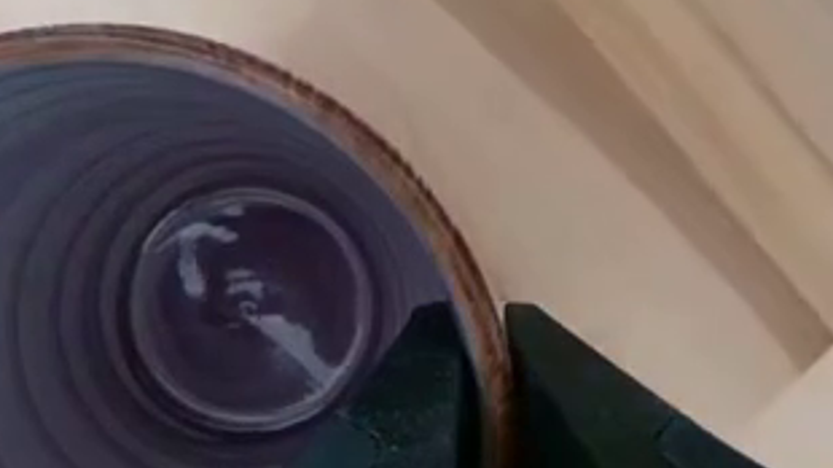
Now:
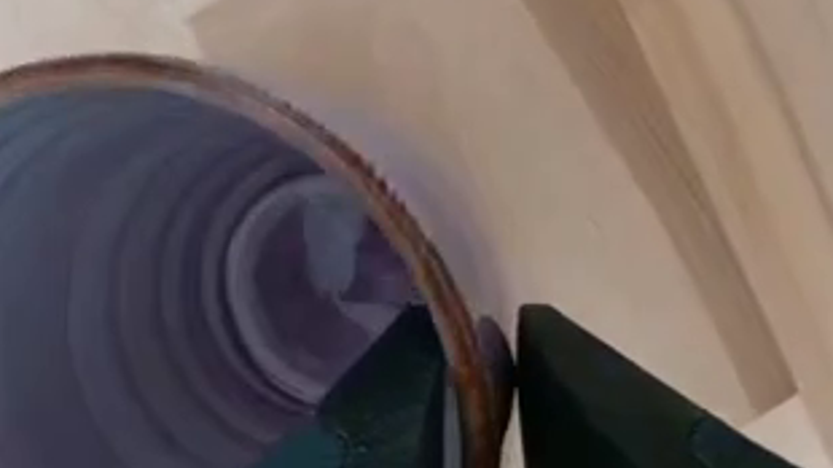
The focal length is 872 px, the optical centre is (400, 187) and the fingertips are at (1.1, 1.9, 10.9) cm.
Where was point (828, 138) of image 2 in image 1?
[809, 100]
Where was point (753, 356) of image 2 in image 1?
[789, 321]
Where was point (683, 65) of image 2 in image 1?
[650, 66]
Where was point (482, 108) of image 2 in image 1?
[466, 147]
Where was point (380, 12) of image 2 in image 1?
[332, 65]
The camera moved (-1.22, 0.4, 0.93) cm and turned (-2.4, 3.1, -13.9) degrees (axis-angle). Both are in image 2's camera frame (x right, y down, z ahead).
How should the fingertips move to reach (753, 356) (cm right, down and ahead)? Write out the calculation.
Match in image 1: (789, 321)
Lens distortion: small
Without the rotation = (789, 321) rotated by (2.4, -3.1, 13.9) degrees = (694, 363)
Shift in x = 694 - 753 = -59 px
Pixels from centre = 694 - 400 = 294 px
Depth = (focal length * move right - pixels from centre * move ahead) / shift = (872 * (-1.22) - 294 * 0.93) / (-59) = (-1063.84 - 273.42) / (-59) = -1337.26 / (-59) = 22.7 cm
Right of the camera = (x - centre x) * depth / focal length = (753 - 400) * 22.7 / 872 = 9.2 cm
Down from the camera = (y - centre y) * depth / focal length = (356 - 187) * 22.7 / 872 = 4.4 cm
Offset = (right, down, depth) - fingertips = (9.2, 4.4, 22.7) - (1.1, 1.9, 10.9) = (8.1, 2.5, 11.8) cm
Between the fingers? no
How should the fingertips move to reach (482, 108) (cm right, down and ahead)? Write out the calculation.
Match in image 1: (466, 147)
Lens distortion: small
Without the rotation = (466, 147) rotated by (2.4, -3.1, 13.9) degrees = (431, 122)
Shift in x = 431 - 482 = -51 px
Pixels from centre = 431 - 400 = 31 px
Depth = (focal length * move right - pixels from centre * move ahead) / shift = (872 * (-1.22) - 31 * 0.93) / (-51) = (-1063.84 - 28.83) / (-51) = -1092.67 / (-51) = 21.4 cm
Right of the camera = (x - centre x) * depth / focal length = (482 - 400) * 21.4 / 872 = 2.0 cm
Down from the camera = (y - centre y) * depth / focal length = (108 - 187) * 21.4 / 872 = -1.9 cm
Offset = (right, down, depth) - fingertips = (2.0, -1.9, 21.4) - (1.1, 1.9, 10.9) = (0.9, -3.8, 10.5) cm
Between the fingers? no
